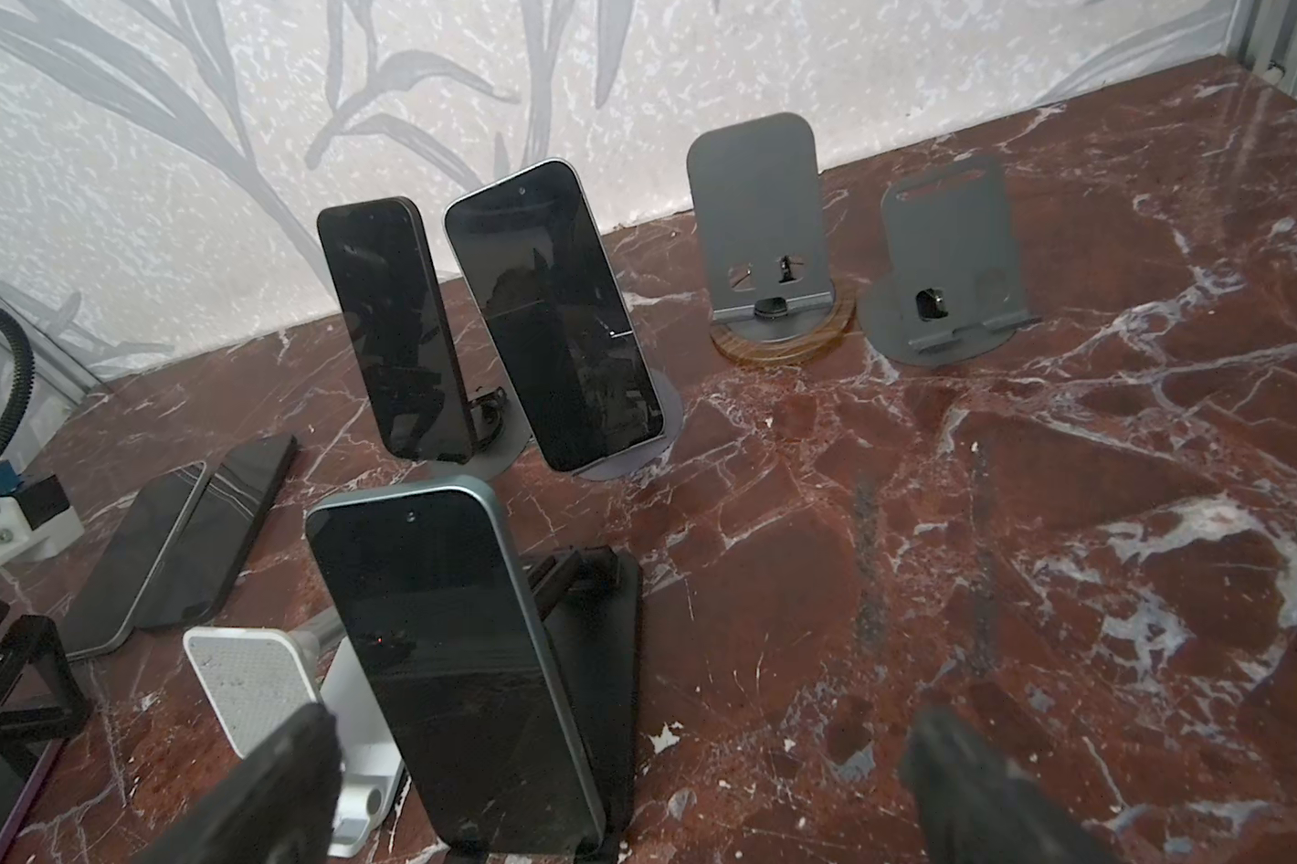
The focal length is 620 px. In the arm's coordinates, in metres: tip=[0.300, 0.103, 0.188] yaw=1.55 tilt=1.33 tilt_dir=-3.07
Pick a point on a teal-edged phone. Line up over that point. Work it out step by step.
Teal-edged phone: pixel (453, 662)
Where the gripper would land: below the picture
Gap right in the picture ≈ -0.087 m
Gap up in the picture ≈ 0.061 m
Picture right, in the arm's axes = (cos(yaw), sin(yaw)) = (cos(1.55), sin(1.55)) = (0.021, 1.000)
Picture up, in the arm's axes = (-sin(yaw), cos(yaw)) = (-1.000, 0.021)
Move = gap right * picture right + gap up * picture up = -0.087 * (0.021, 1.000) + 0.061 * (-1.000, 0.021) = (-0.063, -0.086) m
Goal = tip + move = (0.300, 0.103) + (-0.063, -0.086) = (0.237, 0.017) m
Length of the move = sqrt((-0.063)^2 + (-0.086)^2) = 0.107 m
Lined up to begin with (within 0.02 m)? 0.107 >= 0.02, so no
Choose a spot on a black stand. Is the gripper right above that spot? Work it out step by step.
Black stand: pixel (606, 635)
Where the gripper would land: below the picture
Gap right in the picture ≈ -0.065 m
Gap up in the picture ≈ 0.108 m
Picture right, in the arm's axes = (cos(yaw), sin(yaw)) = (cos(1.55), sin(1.55)) = (0.021, 1.000)
Picture up, in the arm's axes = (-sin(yaw), cos(yaw)) = (-1.000, 0.021)
Move = gap right * picture right + gap up * picture up = -0.065 * (0.021, 1.000) + 0.108 * (-1.000, 0.021) = (-0.109, -0.063) m
Goal = tip + move = (0.300, 0.103) + (-0.109, -0.063) = (0.191, 0.040) m
Length of the move = sqrt((-0.109)^2 + (-0.063)^2) = 0.126 m
Lined up (within 0.02 m)? 0.126 >= 0.02, so no
